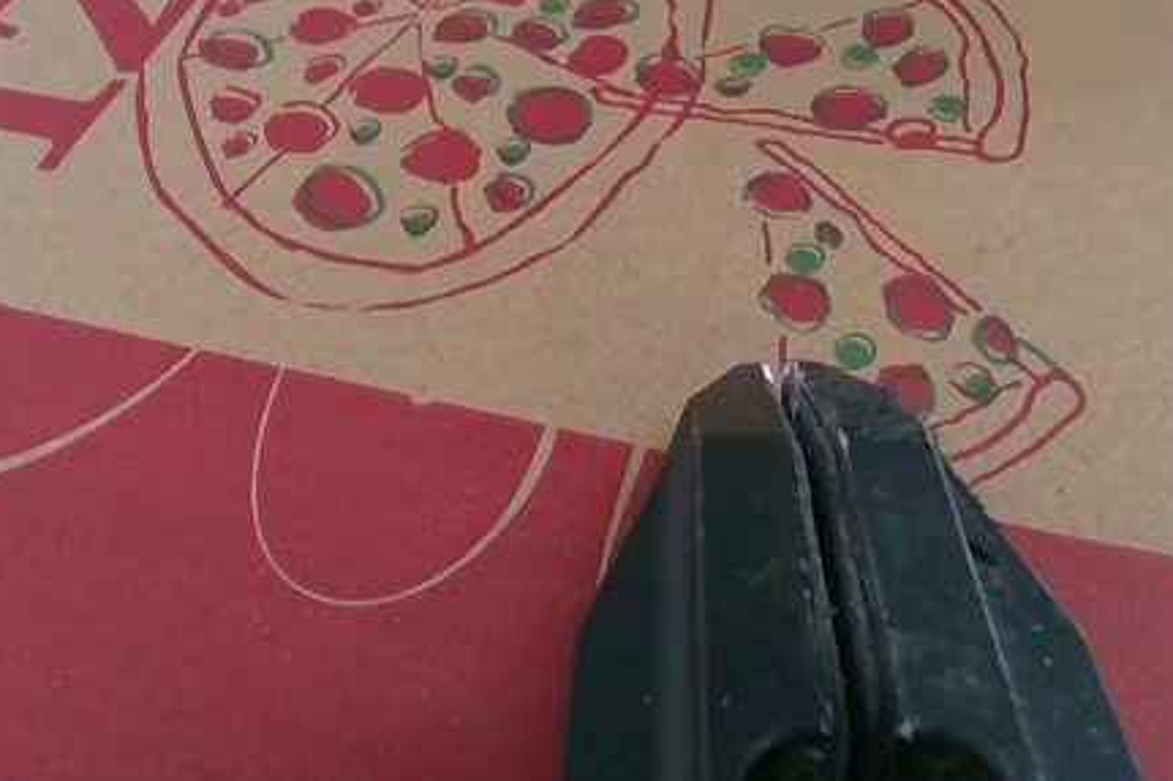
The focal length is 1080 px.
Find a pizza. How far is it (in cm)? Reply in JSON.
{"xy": [850, 295], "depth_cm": 11.5}
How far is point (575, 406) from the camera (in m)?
0.107
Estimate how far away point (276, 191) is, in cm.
12.9
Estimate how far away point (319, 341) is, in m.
0.114
